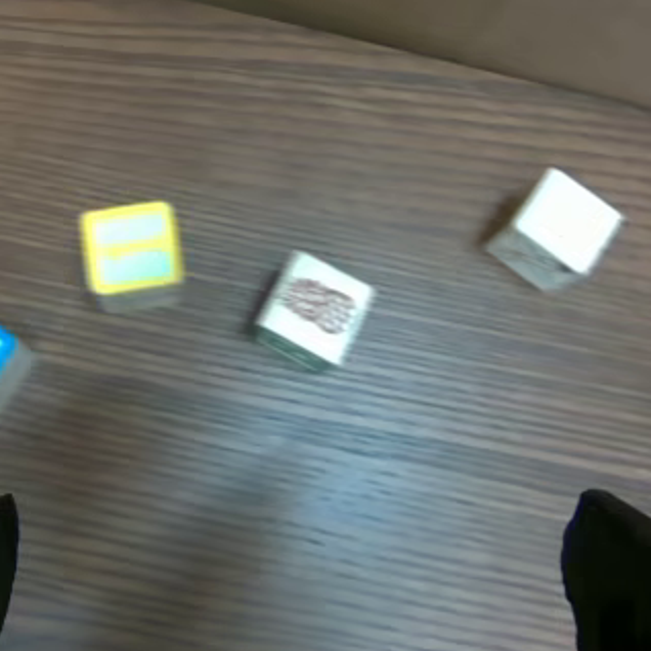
Operator: Pick the green-edged cube seen at (316, 306) as your reference: is the plain cream cube seen at (561, 230) to the left or to the right in the frame?
Robot: Right
Operator: I'm curious, is the plain cream cube seen at (561, 230) wider than 16 mm?
Robot: Yes
